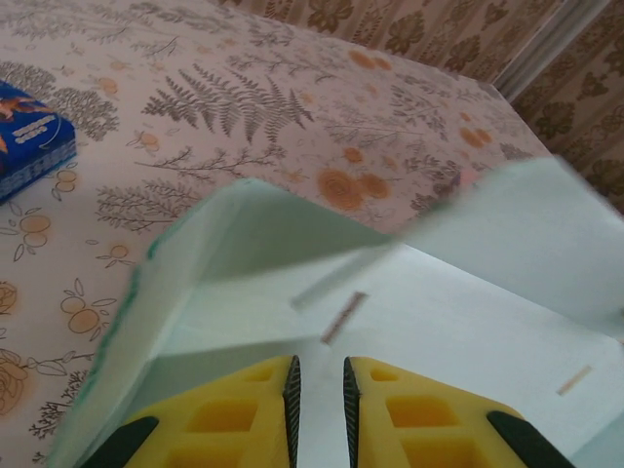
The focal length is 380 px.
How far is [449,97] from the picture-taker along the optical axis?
570 millimetres

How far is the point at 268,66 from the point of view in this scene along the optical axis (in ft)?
1.28

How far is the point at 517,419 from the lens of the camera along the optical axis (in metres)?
0.06

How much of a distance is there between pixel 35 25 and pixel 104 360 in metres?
0.26

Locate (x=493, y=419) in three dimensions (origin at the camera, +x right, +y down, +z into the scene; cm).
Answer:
(2.9, 3.0, 6.0)

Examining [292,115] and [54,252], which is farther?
[292,115]

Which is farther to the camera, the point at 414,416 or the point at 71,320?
the point at 71,320

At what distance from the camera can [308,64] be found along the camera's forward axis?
1.419 feet

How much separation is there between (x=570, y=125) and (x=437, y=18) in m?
0.31

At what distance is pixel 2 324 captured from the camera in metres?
0.17

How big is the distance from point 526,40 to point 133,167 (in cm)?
73.2

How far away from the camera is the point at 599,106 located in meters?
0.63

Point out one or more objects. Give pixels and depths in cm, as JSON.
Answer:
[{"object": "small blue printed packet", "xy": [29, 141], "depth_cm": 19.2}]

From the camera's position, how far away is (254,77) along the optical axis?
14.50 inches

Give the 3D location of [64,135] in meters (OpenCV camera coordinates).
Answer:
(-0.138, -0.055, 0.207)

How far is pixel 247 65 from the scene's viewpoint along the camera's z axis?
0.38 meters

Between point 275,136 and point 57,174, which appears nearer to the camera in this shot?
point 57,174
